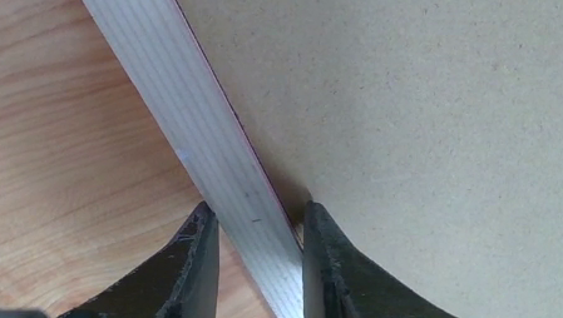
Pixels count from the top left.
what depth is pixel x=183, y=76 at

Around 12.0 cm.

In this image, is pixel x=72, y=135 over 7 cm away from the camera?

Yes.

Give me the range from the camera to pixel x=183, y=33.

Around 11.6 cm.

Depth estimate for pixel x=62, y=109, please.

Around 13.3 cm.

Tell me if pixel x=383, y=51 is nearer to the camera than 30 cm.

Yes.

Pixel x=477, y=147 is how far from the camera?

Around 15.2 cm.

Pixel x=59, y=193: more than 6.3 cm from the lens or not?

Yes.

